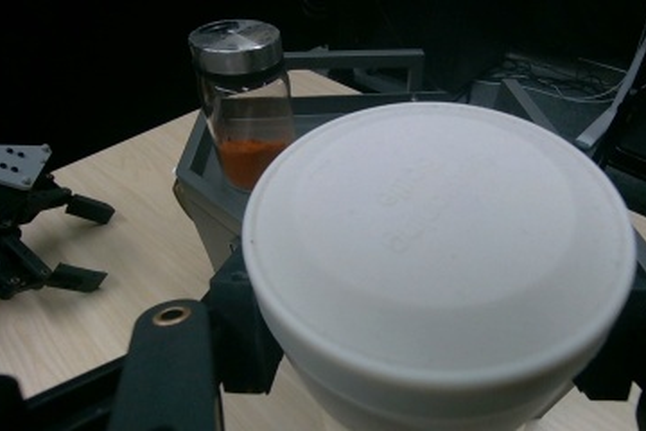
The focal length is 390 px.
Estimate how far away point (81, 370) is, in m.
0.298
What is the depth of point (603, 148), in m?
1.052
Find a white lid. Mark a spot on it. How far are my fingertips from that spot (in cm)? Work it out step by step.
Where the fingertips would meet: at (405, 237), depth ~ 11.2 cm
White lid: at (444, 234), depth ~ 7.3 cm
Ahead = object depth - fingertip depth = 7.3 - 11.2 = -3.9 cm
Right of the fingertips ~ 0.4 cm
Down from the fingertips ~ -0.3 cm
Distance = sqrt(ahead**2 + right**2 + down**2) = sqrt((-3.9)**2 + 0.4**2 + (-0.3)**2) = 3.9 cm
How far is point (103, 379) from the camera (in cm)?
6.9
